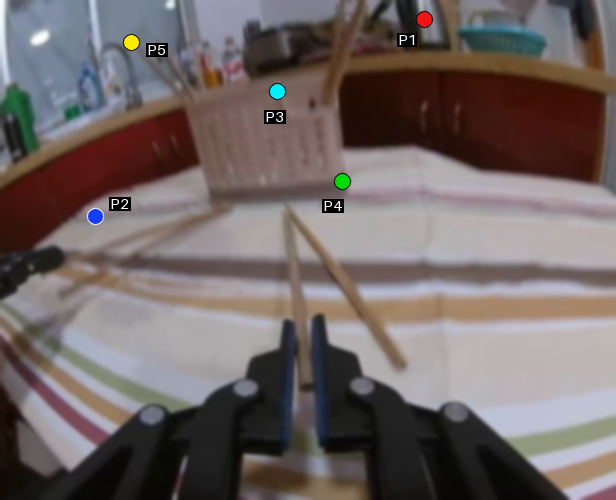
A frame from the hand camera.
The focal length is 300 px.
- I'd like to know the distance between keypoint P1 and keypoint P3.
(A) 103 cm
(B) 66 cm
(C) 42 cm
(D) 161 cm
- B
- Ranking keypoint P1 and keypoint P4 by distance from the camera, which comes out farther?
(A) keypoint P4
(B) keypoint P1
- B
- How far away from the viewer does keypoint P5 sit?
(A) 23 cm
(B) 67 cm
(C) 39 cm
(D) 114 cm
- D
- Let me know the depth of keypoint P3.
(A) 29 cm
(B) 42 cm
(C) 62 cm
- A
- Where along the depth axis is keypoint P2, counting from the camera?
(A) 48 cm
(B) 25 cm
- A
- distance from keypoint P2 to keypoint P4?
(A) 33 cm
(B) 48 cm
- B
